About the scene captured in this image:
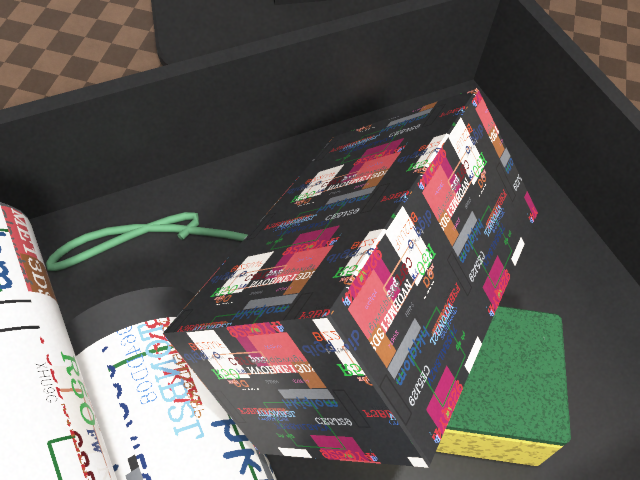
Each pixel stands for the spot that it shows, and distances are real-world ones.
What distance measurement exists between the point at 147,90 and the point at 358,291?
7.55 inches

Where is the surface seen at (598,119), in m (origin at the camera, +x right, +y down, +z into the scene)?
(0.145, -0.063, 0.352)

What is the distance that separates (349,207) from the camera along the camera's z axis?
0.759 feet

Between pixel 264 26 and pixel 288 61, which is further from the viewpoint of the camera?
pixel 264 26

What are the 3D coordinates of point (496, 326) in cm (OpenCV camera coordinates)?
(7.9, 3.9, 30.3)

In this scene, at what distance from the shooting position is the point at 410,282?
0.682 feet

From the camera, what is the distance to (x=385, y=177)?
0.236 metres

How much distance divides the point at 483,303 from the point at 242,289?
85 mm

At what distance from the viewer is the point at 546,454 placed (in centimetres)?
29.2

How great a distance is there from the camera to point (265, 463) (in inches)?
10.16

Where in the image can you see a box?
(365,290)

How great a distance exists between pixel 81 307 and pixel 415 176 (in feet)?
0.653

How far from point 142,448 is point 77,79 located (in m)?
0.274

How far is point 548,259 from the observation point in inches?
14.63

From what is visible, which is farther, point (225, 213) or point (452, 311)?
point (225, 213)

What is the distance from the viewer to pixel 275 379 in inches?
8.32

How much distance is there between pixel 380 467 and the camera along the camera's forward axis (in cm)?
30.6

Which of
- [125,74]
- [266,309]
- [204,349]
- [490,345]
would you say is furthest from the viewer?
[125,74]
